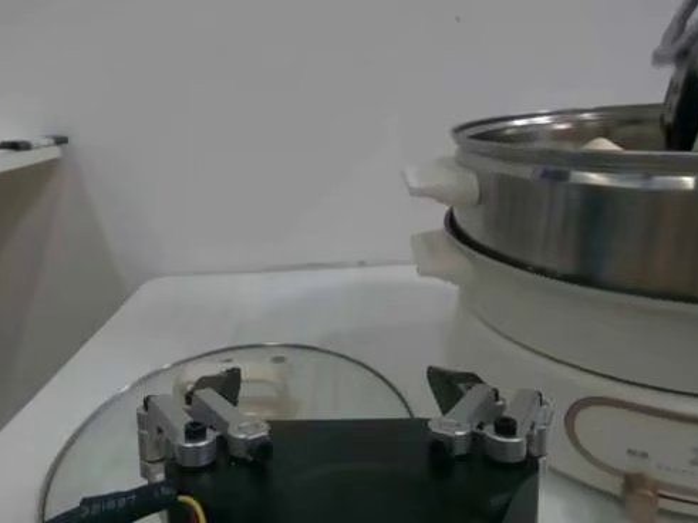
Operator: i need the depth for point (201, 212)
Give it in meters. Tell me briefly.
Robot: Relative to the camera, point (201, 212) sits at a depth of 0.676 meters.
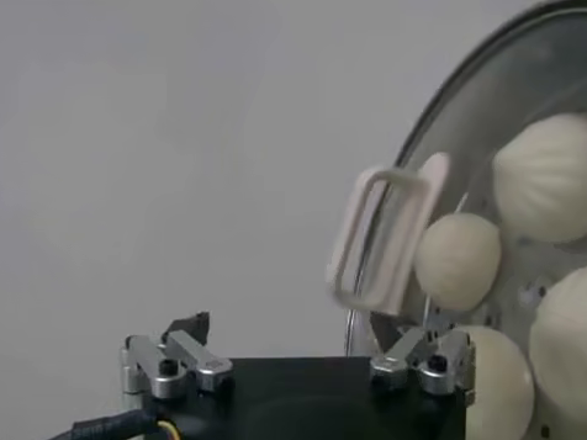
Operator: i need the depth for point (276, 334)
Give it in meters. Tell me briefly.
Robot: Relative to the camera, point (276, 334) sits at a depth of 0.579 meters.
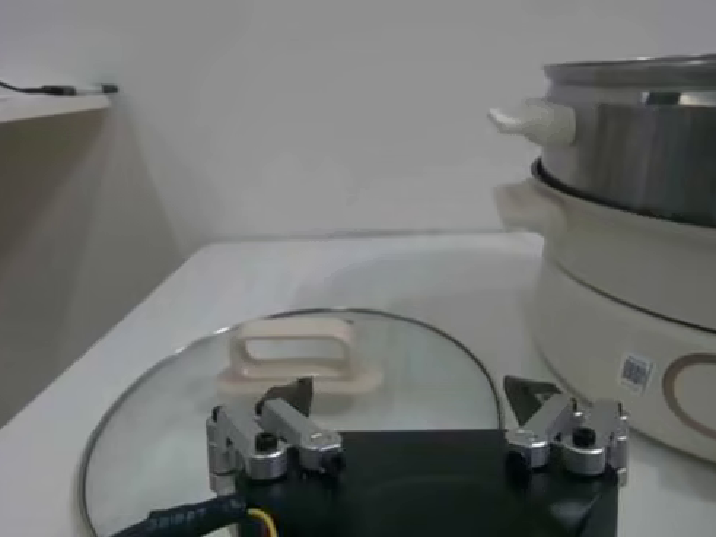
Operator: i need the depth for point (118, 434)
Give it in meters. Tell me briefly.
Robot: Relative to the camera, point (118, 434) sits at a depth of 0.346 meters.
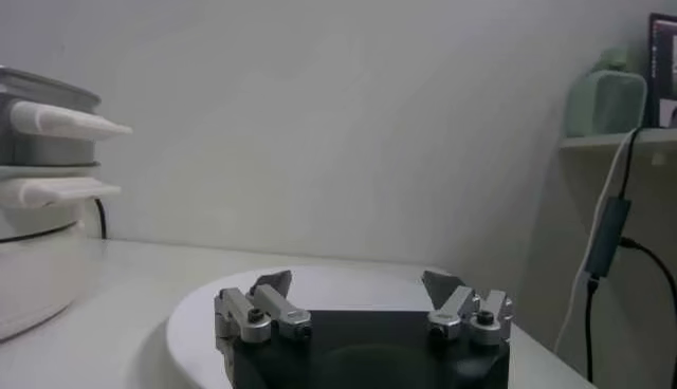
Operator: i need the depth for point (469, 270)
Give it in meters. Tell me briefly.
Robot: Relative to the camera, point (469, 270) sits at a depth of 0.767 meters.
